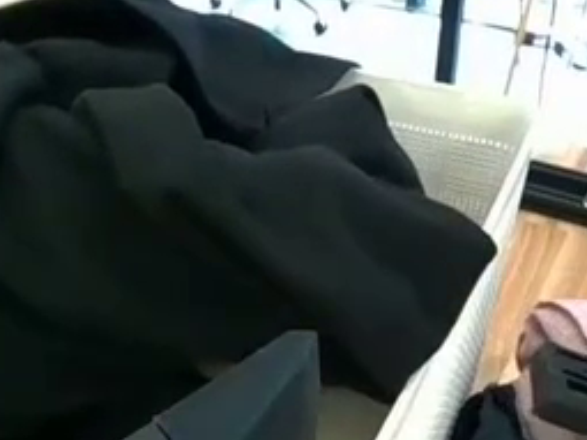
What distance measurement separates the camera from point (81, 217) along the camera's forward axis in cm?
25.7

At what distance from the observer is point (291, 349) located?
0.10 meters

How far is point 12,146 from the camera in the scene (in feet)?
0.84

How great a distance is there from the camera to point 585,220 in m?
0.77

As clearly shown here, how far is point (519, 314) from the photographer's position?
2.135ft

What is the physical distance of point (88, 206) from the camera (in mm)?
256

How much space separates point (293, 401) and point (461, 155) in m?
0.37

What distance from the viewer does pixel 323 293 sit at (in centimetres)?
24.8

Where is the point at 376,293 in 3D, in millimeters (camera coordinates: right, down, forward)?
(29, 26, 257)

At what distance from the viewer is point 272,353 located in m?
0.10

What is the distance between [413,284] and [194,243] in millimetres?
79

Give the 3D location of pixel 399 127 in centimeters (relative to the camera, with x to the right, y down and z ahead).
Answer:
(6.5, -5.6, 44.9)

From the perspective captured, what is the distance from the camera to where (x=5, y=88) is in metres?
0.26

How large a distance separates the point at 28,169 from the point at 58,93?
0.03m

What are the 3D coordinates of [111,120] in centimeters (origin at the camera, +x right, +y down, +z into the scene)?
(-5.7, -3.2, 24.8)
